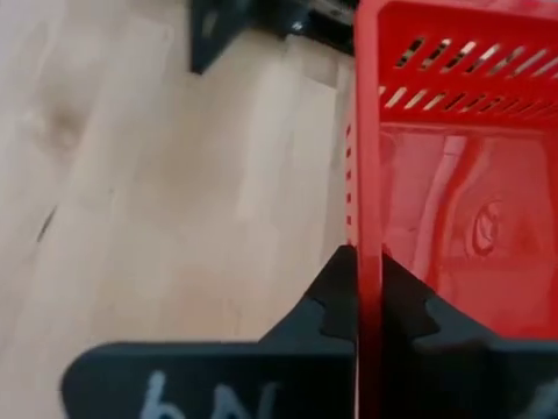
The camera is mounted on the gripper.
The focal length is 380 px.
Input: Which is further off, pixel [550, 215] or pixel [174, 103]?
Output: pixel [174, 103]
